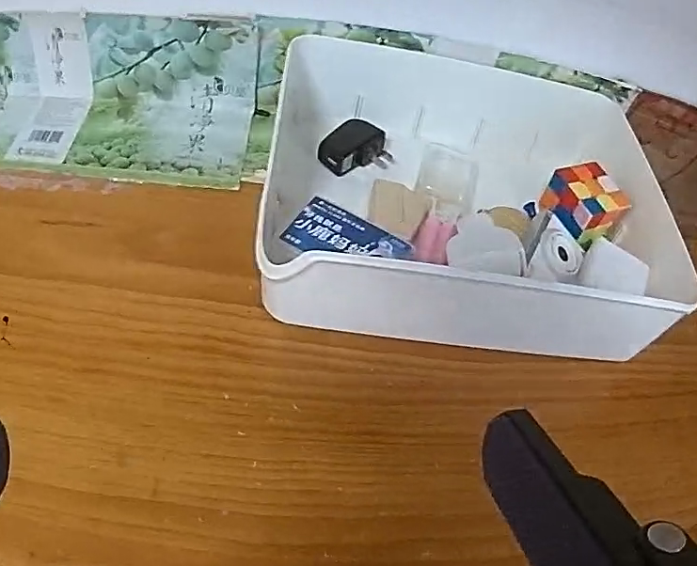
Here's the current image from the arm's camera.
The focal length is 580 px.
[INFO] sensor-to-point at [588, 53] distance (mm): 473
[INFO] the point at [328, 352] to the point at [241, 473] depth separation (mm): 62
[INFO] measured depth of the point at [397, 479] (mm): 334
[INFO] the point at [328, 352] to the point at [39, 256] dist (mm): 220
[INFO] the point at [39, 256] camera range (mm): 378
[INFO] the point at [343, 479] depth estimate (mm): 328
